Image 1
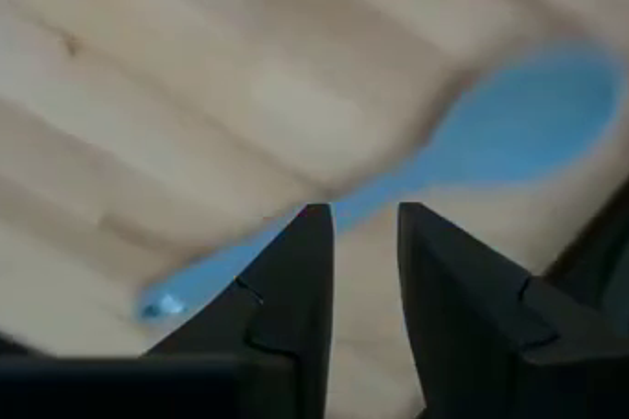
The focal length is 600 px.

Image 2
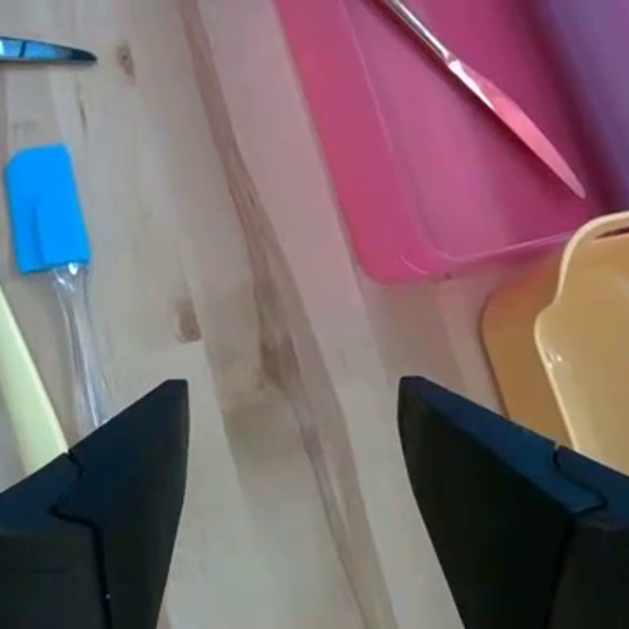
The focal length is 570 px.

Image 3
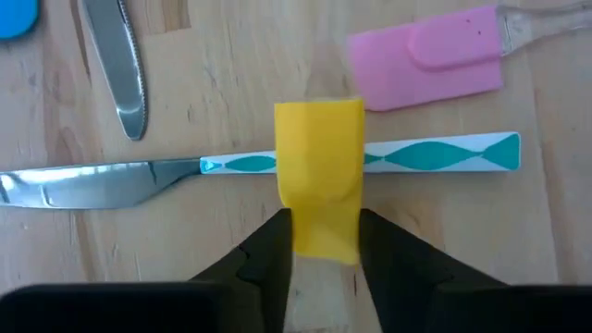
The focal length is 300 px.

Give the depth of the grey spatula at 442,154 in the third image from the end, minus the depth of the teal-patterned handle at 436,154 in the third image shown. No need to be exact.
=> 17 centimeters
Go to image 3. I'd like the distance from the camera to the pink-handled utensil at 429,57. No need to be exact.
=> about 11 centimeters
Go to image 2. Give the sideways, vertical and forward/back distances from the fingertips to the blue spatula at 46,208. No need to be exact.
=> left by 11 centimeters, up by 1 centimeter, forward by 17 centimeters
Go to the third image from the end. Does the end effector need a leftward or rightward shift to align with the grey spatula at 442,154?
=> right
